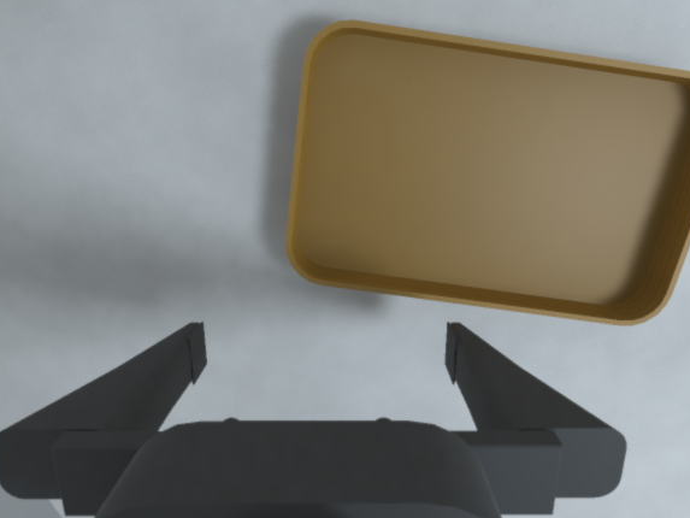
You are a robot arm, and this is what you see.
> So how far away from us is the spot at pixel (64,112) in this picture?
19.0cm
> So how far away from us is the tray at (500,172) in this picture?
18.8cm
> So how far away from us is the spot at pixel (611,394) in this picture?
22.2cm
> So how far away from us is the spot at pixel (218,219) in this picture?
20.2cm
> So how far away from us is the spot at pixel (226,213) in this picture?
20.1cm
